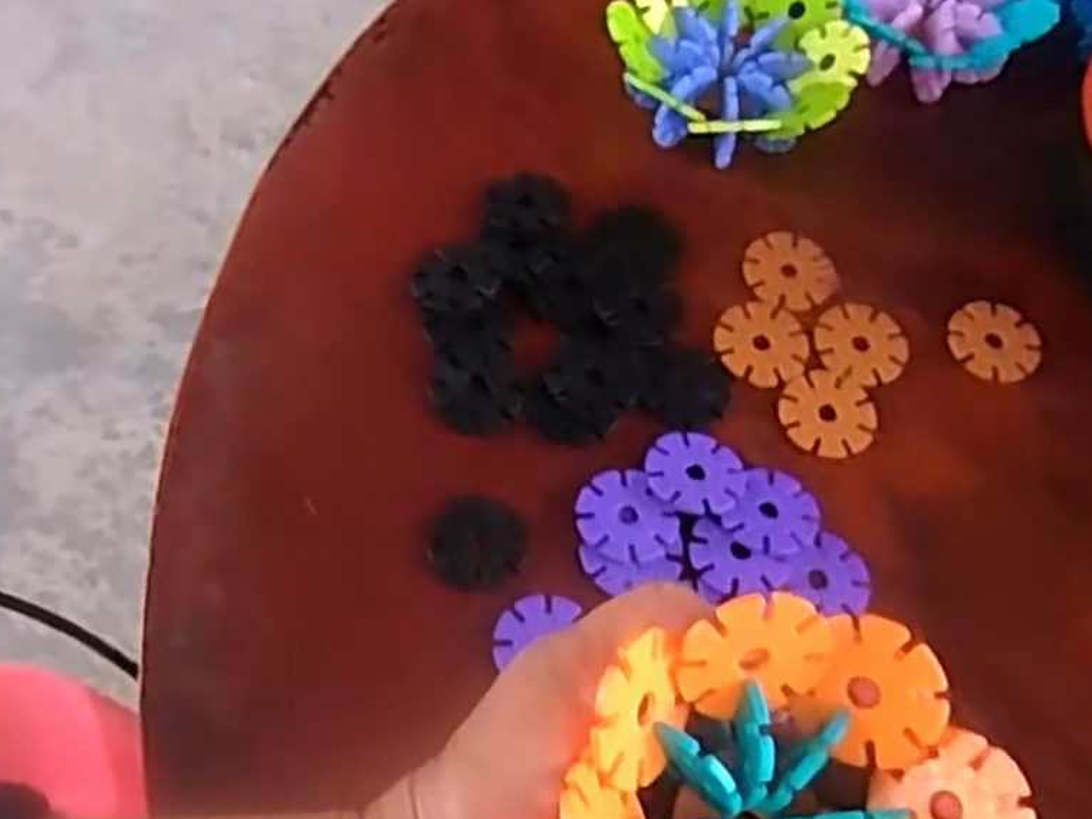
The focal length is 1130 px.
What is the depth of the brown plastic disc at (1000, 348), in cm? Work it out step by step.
Edges: (946, 342), (1042, 343)
Real span ≈ 3.4 cm
Span in pixels = √((1042 - 946)² + (343 - 342)²) = 96 px
Distance from the camera = focal length · real span / span in pixels = 1130 · 3.4 / 96 = 40.0 cm
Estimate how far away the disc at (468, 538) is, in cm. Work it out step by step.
Edges: (422, 544), (527, 544)
Real span ≈ 3.3 cm
Span in pixels = 527 - 422 = 105 px
Distance from the camera = focal length · real span / span in pixels = 1130 · 3.3 / 105 = 35.5 cm
